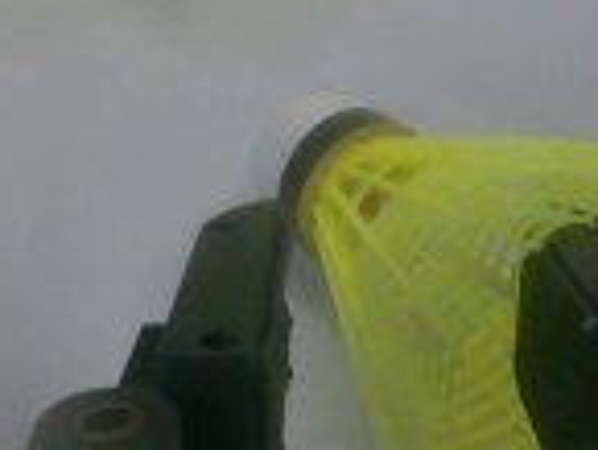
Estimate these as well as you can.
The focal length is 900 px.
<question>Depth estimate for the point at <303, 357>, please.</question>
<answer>14 cm or so.</answer>
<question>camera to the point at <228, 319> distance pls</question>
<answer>Somewhere near 8 cm.</answer>
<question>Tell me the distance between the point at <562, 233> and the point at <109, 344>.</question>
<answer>Roughly 9 cm in a straight line.</answer>
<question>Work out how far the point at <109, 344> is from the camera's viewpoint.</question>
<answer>Its depth is about 15 cm.</answer>
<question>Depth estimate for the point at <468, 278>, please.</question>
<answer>12 cm, roughly.</answer>
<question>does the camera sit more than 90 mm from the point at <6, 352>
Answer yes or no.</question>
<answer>yes</answer>
